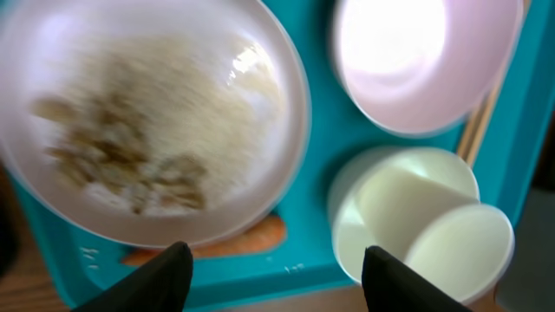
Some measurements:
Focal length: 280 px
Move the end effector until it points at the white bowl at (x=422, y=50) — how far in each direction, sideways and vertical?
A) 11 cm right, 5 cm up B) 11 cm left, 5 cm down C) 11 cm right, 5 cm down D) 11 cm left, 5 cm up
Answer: A
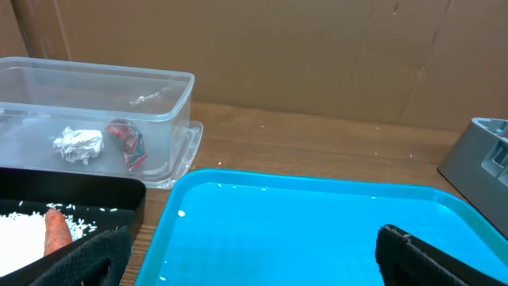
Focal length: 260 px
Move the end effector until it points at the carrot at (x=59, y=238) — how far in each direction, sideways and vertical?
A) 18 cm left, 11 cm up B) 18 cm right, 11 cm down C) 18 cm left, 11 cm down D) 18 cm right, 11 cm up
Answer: C
